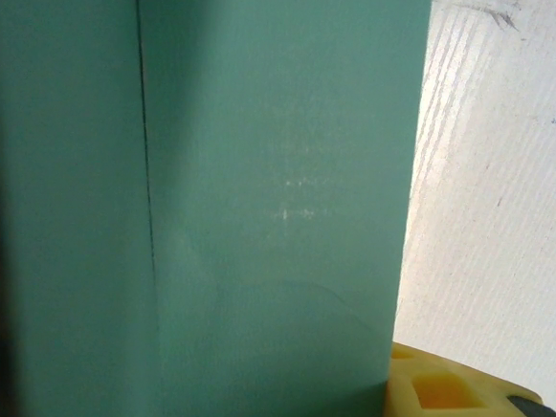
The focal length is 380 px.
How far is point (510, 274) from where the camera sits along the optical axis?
0.181m

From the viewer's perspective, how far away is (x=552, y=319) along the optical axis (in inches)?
7.50

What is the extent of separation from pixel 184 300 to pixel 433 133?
0.446ft

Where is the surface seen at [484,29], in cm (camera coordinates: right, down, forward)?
(8.3, -7.2, 15.1)

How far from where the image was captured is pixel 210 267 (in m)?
0.061

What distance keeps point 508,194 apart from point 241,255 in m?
0.156

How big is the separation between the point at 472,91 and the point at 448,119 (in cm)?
1.5

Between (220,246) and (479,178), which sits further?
(479,178)

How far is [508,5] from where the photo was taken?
150 millimetres

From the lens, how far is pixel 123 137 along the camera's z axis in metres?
0.054

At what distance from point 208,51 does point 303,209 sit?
2.8 cm

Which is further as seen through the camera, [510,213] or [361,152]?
[510,213]

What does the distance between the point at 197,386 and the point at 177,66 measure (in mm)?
52

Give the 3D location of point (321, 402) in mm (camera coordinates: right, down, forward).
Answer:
(8, 35, 68)

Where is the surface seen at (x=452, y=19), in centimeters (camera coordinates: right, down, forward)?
(6.9, -7.4, 14.9)

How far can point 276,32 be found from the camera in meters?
0.056

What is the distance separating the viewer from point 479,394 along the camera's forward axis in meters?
0.064

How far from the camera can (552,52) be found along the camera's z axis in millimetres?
157

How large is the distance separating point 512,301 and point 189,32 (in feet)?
0.649

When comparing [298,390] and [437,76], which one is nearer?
[298,390]

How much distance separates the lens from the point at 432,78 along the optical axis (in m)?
0.154
